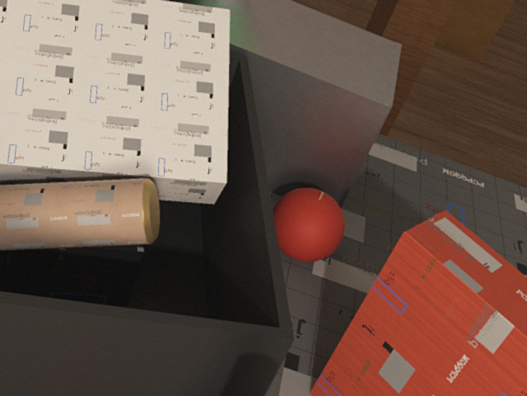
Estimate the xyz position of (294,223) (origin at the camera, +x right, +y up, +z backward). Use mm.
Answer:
(33, -27, -836)

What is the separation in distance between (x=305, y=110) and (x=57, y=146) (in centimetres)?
31.7

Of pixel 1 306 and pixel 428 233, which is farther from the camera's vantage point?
pixel 428 233

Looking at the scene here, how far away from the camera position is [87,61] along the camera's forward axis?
2.286 feet

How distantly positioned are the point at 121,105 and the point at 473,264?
32.6 centimetres

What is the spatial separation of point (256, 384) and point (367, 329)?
129 mm

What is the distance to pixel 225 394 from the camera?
590 mm

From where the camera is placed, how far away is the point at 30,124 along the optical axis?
26.23 inches

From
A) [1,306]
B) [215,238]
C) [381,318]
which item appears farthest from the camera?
[215,238]

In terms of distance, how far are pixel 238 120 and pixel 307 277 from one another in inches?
7.70

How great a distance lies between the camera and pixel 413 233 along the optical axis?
0.617 meters

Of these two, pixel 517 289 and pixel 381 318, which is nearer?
pixel 517 289

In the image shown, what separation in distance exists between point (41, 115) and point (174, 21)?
153 millimetres

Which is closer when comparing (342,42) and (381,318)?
(381,318)

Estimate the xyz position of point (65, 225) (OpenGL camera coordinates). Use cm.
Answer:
(-15.5, -2.2, -61.9)

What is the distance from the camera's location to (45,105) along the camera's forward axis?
2.213 ft

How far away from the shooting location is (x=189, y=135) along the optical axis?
0.698 meters

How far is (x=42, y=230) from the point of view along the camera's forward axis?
62.1 cm

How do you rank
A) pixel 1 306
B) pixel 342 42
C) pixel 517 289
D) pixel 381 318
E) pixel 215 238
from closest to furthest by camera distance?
1. pixel 1 306
2. pixel 517 289
3. pixel 381 318
4. pixel 215 238
5. pixel 342 42

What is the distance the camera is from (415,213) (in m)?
1.024

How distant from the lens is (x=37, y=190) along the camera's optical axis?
24.74 inches

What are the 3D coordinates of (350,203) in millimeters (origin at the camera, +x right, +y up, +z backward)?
(109, -7, -995)

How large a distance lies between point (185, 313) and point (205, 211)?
0.448ft
